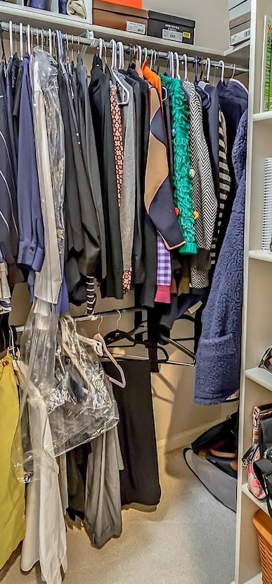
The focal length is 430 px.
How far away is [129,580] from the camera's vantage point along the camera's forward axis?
167 centimetres

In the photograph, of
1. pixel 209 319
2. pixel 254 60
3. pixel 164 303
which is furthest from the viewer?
pixel 164 303

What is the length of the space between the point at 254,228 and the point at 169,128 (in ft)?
1.69

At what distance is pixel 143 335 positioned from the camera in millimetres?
2075

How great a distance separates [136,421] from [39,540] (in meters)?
0.53

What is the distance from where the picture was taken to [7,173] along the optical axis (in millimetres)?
1299

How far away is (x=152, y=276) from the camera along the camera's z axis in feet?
5.01

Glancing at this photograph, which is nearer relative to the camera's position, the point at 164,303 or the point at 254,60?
the point at 254,60

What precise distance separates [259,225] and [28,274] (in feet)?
2.46

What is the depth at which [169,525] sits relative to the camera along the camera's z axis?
75.5 inches

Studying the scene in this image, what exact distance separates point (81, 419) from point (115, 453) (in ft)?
0.85

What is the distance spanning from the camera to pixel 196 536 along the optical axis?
1864mm

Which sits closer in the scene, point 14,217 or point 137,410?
point 14,217

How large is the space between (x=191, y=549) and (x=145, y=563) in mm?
189

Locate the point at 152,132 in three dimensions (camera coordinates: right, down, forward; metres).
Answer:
(0.06, -0.56, 1.46)

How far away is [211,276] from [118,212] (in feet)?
1.65

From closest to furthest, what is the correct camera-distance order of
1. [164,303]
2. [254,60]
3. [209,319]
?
[254,60] → [209,319] → [164,303]

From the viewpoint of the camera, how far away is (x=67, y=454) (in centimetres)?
181

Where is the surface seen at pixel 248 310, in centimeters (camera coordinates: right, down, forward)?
(34, 5, 133)

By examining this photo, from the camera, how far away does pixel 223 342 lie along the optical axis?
136 cm

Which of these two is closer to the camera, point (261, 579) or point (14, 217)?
point (14, 217)

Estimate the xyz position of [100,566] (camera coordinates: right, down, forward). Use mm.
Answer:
(-133, 1013, 1732)

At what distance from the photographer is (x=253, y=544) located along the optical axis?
1562 millimetres
